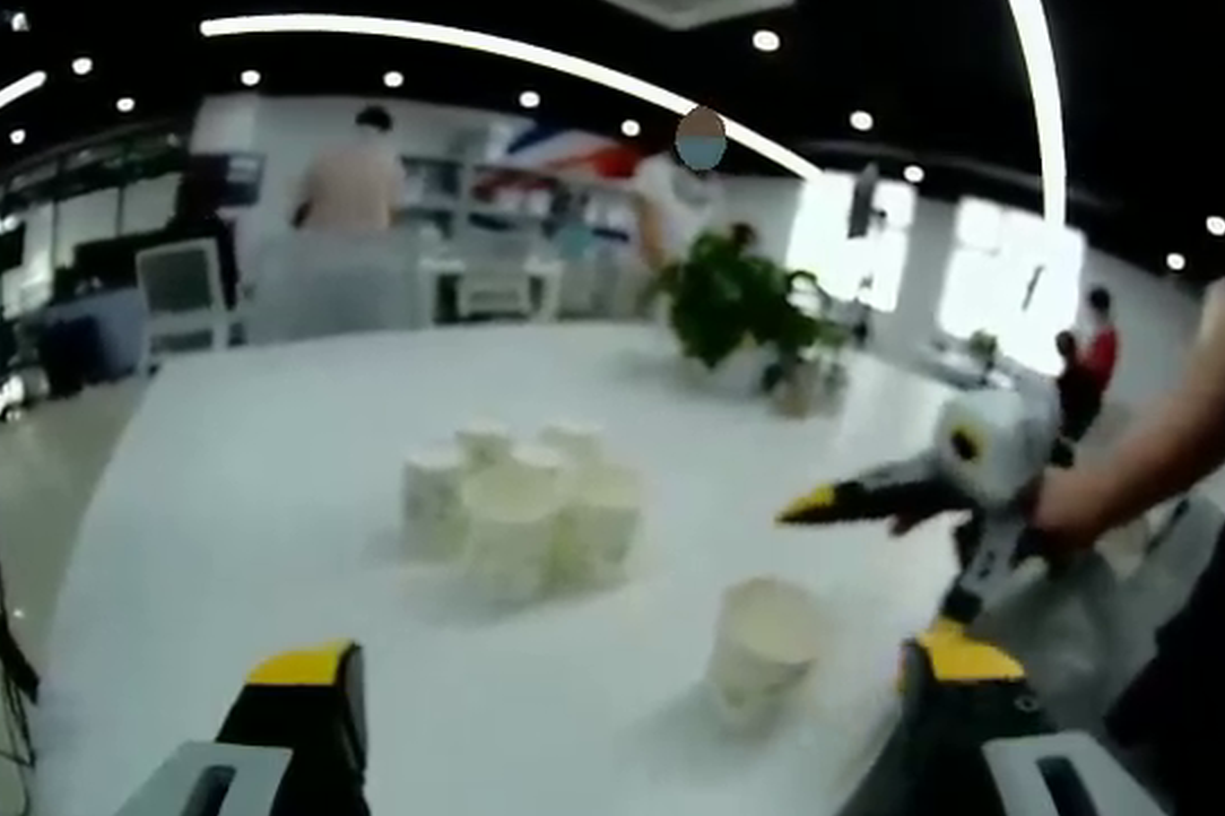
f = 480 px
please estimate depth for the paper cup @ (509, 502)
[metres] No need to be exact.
0.33 m
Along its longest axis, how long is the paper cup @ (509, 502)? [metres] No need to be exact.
0.10 m
